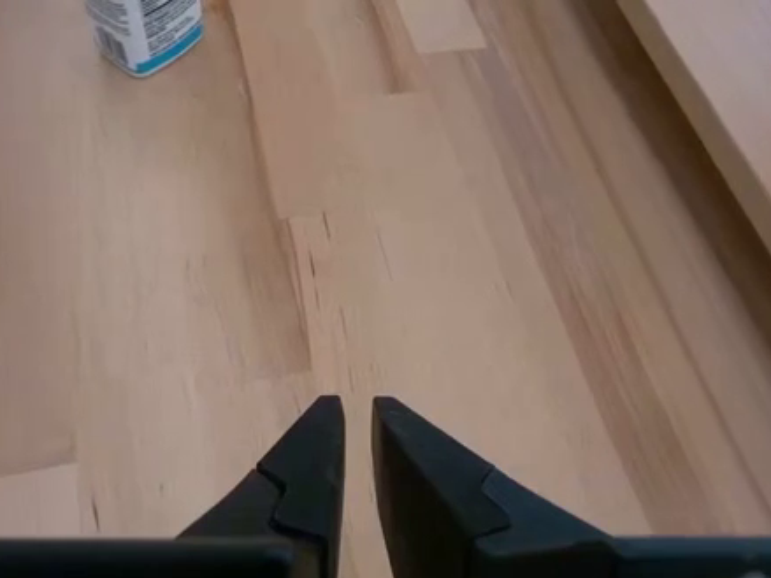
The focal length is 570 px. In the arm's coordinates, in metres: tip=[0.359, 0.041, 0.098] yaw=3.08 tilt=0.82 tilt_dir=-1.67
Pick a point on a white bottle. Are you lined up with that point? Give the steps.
White bottle: pixel (146, 28)
Where the gripper would land if lowered straight down: (324, 505)
Error right in the picture ~ -0.085 m
Error up in the picture ~ 0.207 m
Picture right, in the arm's axes = (cos(yaw), sin(yaw)) = (cos(3.08), sin(3.08)) = (-0.998, 0.062)
Picture up, in the arm's axes = (-sin(yaw), cos(yaw)) = (-0.062, -0.998)
Move = error right * picture right + error up * picture up = -0.085 * (-0.998, 0.062) + 0.207 * (-0.062, -0.998) = (0.072, -0.212) m
Goal = tip + move = (0.359, 0.041) + (0.072, -0.212) = (0.431, -0.171) m
Distance to move = sqrt(0.072**2 + (-0.212)**2) = 0.224 m
Lined up (within 0.02 m)? 0.224 >= 0.02, so no
